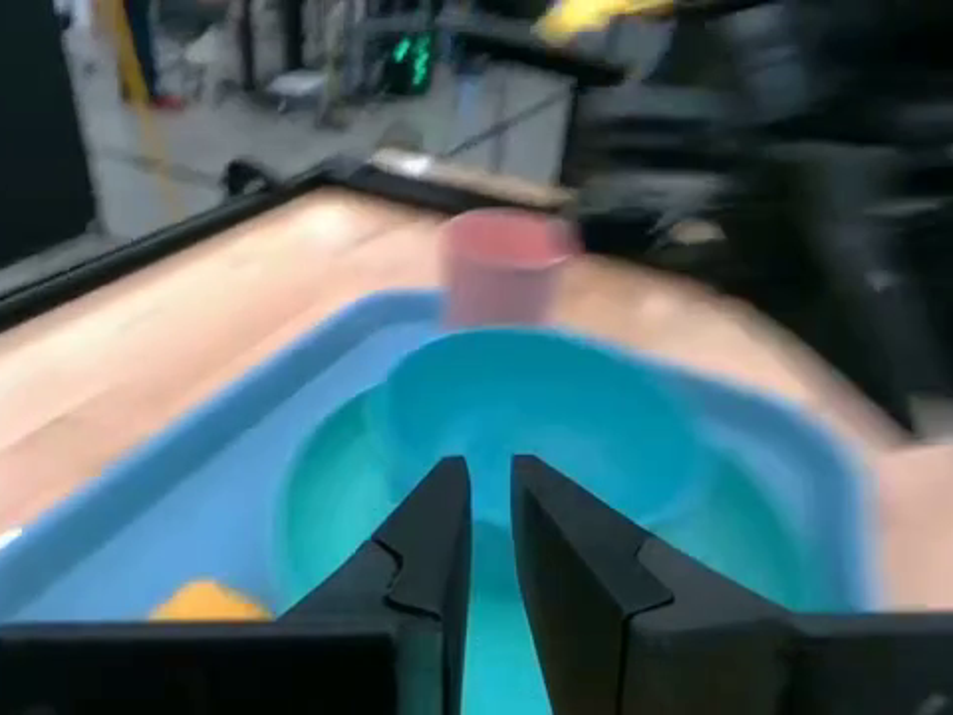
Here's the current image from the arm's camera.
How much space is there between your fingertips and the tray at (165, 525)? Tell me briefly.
26.9 centimeters in a straight line.
